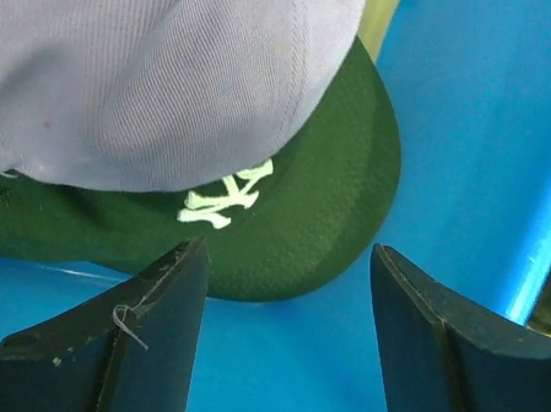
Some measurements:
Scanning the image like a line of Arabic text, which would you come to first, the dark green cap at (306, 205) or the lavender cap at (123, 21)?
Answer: The dark green cap
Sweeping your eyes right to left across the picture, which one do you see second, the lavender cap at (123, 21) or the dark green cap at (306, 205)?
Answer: The lavender cap
